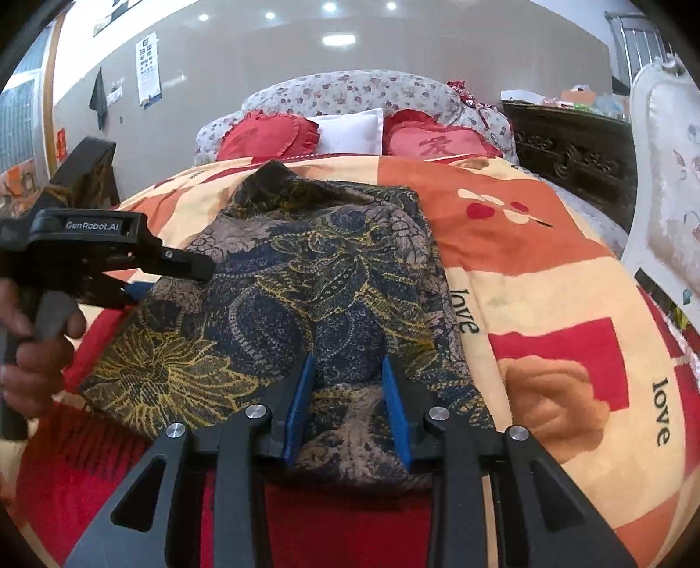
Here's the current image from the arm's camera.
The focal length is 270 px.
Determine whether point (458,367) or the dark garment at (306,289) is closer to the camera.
point (458,367)
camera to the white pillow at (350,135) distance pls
79.2 cm
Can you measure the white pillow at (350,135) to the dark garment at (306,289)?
81.1 cm
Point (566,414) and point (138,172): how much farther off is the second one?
113.6 cm
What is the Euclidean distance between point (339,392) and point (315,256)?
8.9 cm
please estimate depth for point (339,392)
10.7 cm
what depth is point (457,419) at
7.0 cm
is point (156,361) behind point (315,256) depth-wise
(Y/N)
N
